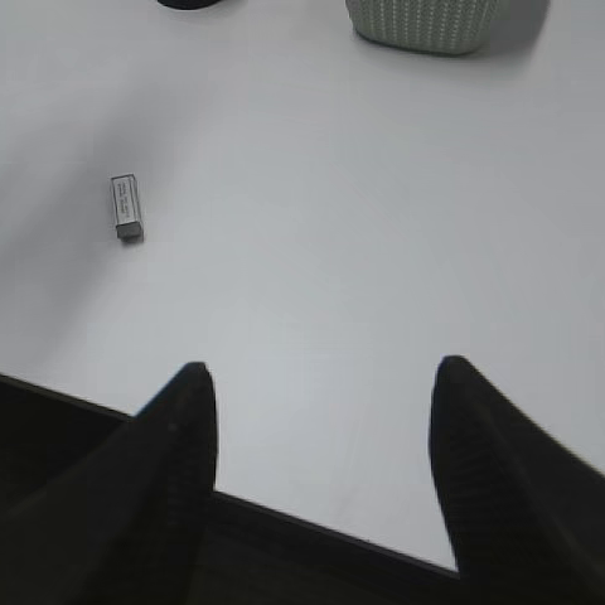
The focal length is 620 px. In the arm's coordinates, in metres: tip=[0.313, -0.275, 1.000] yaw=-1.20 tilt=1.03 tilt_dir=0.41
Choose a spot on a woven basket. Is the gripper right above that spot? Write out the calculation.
Woven basket: pixel (427, 25)
Going straight down, the gripper lands at: (353, 584)
Gap right in the picture ≈ 0.076 m
Gap up in the picture ≈ 0.397 m
Picture right, in the arm's axes = (cos(yaw), sin(yaw)) = (cos(-1.20), sin(-1.20)) = (0.362, -0.932)
Picture up, in the arm's axes = (-sin(yaw), cos(yaw)) = (0.932, 0.362)
Move = gap right × picture right + gap up × picture up = 0.076 × (0.362, -0.932) + 0.397 × (0.932, 0.362) = (0.398, 0.073) m
New position = tip + move = (0.313, -0.275) + (0.398, 0.073) = (0.711, -0.202) m
Distance to move = √(0.398² + 0.073²) = 0.405 m
Lined up (within 0.02 m)? 0.405 ≥ 0.02, so no
